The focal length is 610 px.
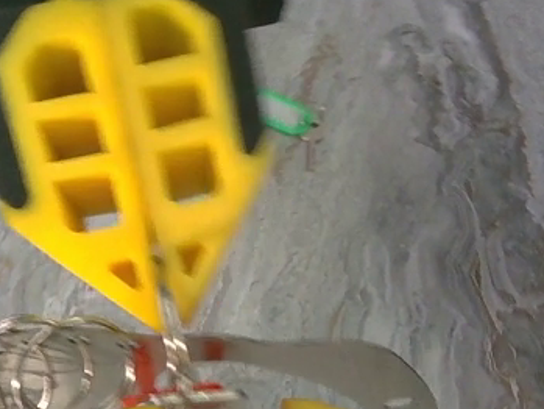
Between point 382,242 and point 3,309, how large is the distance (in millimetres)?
193

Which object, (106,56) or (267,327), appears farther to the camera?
(267,327)

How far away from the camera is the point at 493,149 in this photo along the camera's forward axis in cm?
37.0

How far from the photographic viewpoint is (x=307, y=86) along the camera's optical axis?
0.38 metres

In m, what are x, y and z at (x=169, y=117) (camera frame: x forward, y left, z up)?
(0.111, 0.019, 0.016)

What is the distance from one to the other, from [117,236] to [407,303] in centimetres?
22.6

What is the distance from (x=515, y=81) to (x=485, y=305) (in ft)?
0.54

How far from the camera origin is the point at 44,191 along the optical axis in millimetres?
104

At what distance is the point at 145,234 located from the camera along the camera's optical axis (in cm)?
10.9

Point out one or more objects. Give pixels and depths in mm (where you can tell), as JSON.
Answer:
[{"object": "flat silver blade", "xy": [359, 376]}, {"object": "green key", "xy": [282, 114], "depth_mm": 358}]

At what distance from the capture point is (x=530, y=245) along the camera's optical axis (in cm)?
33.6

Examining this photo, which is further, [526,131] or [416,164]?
[526,131]

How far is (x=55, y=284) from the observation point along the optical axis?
0.29m

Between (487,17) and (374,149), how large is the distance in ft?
0.50

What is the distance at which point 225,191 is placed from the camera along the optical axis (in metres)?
0.11

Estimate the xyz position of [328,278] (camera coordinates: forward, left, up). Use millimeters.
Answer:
(310, -28, -37)

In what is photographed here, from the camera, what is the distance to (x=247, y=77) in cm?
11.1

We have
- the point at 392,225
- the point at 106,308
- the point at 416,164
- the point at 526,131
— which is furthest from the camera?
the point at 526,131
